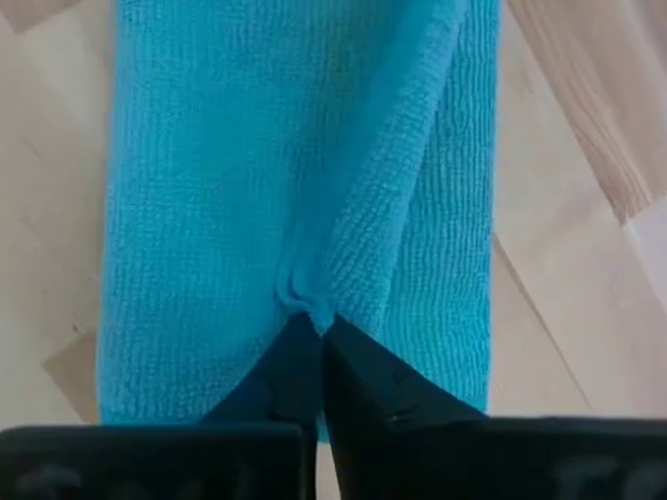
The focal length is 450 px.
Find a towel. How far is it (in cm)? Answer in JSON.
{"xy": [298, 200], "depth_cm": 12.9}
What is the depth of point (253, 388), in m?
0.07
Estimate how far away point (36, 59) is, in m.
0.12
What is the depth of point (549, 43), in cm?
14.8
